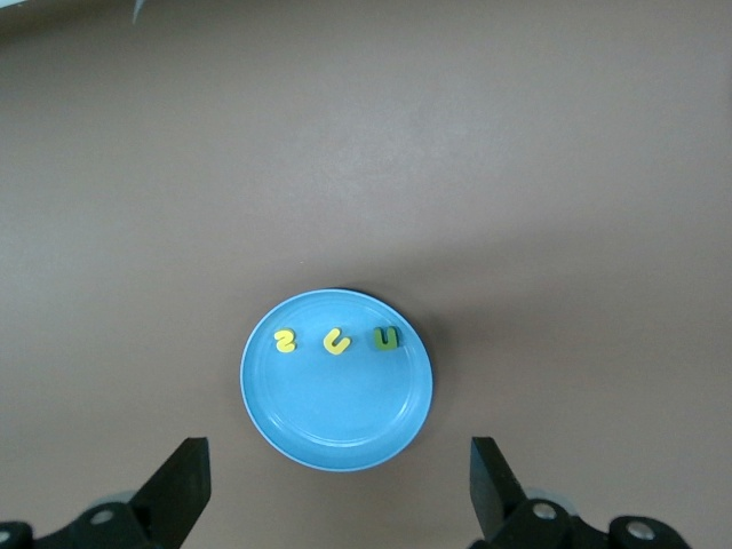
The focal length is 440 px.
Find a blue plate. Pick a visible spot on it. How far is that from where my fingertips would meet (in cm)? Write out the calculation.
Where the fingertips would meet: at (341, 447), depth ≈ 16.4 cm
Blue plate: at (339, 400), depth ≈ 47.6 cm
Forward = object depth - fingertip depth = 47.6 - 16.4 = 31.2 cm
Right of the fingertips ≈ -2.2 cm
Down from the fingertips ≈ 6.8 cm
Distance = √(forward² + right² + down²) = √(31.2² + (-2.2)² + 6.8²) = 32.0 cm
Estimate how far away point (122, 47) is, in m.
0.44
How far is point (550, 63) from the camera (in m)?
0.41
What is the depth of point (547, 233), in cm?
43.4
